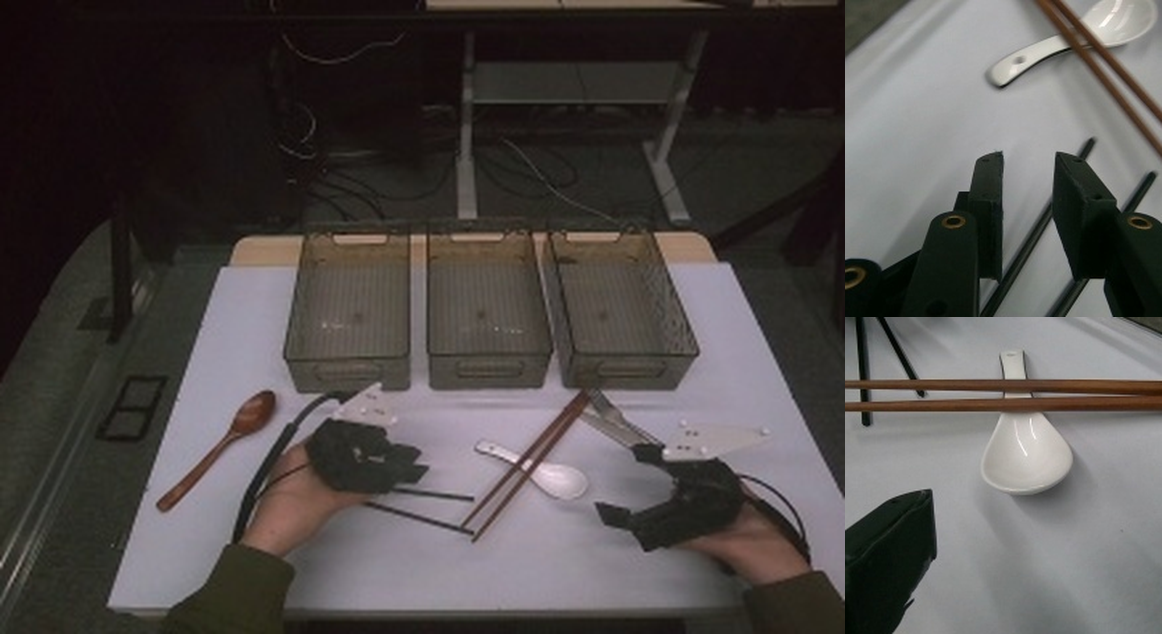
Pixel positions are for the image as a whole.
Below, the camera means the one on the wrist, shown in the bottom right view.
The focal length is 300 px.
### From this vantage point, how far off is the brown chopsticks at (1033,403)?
6.3 inches.

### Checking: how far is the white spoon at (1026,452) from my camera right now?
5.8 inches.

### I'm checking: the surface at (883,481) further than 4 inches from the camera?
Yes.

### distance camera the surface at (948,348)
9.5 inches.

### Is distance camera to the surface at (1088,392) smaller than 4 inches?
No.

